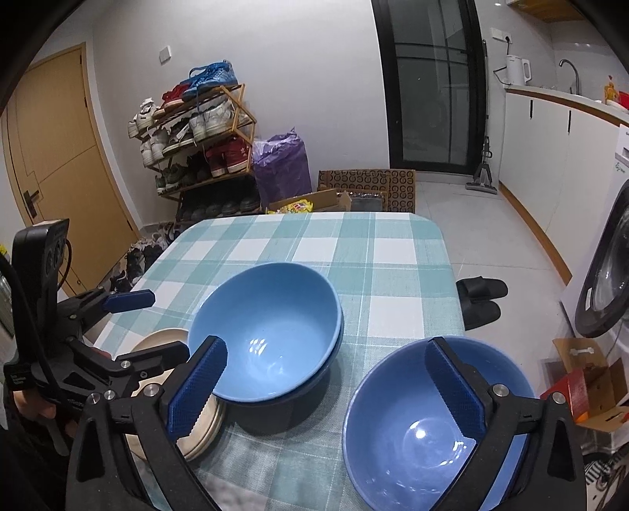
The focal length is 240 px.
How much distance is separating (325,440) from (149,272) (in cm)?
57.2

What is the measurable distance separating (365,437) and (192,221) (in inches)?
57.34

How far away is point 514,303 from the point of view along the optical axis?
0.774 m

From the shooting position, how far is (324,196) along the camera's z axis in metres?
1.022

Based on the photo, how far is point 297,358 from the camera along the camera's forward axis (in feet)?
0.910

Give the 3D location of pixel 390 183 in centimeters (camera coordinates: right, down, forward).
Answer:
(32.0, -44.2, 112.1)

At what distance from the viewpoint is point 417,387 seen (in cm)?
20.9

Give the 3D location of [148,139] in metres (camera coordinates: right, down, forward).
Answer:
(-0.975, -0.727, 0.897)

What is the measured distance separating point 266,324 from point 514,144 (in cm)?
186.3

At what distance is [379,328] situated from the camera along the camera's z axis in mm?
312

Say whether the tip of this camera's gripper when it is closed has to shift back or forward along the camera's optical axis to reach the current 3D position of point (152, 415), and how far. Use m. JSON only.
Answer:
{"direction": "back", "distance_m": 0.078}

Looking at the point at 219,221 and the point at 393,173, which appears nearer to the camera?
the point at 219,221

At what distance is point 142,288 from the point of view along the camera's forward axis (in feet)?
1.500

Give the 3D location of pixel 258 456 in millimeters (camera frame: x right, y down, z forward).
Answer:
(-74, 202, 199)

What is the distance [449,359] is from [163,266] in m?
0.627

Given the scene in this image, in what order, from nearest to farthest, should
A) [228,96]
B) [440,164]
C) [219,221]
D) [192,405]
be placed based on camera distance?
[192,405], [219,221], [228,96], [440,164]

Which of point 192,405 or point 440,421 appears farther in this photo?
point 440,421

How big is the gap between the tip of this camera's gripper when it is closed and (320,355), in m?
0.148

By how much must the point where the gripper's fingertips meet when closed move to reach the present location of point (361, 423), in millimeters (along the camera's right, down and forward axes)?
(28, 87, 39)

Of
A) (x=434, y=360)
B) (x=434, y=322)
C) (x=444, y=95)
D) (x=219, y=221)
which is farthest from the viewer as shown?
(x=444, y=95)

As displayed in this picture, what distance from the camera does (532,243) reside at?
1016 millimetres

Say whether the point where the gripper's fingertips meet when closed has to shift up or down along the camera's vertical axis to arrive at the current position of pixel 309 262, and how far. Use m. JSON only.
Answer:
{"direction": "up", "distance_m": 0.053}

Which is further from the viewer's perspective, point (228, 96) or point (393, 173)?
point (393, 173)

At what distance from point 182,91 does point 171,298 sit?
1.067 meters

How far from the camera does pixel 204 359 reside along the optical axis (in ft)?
0.283

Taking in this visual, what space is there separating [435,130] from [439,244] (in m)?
1.530

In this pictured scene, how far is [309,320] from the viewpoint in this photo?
0.290 metres
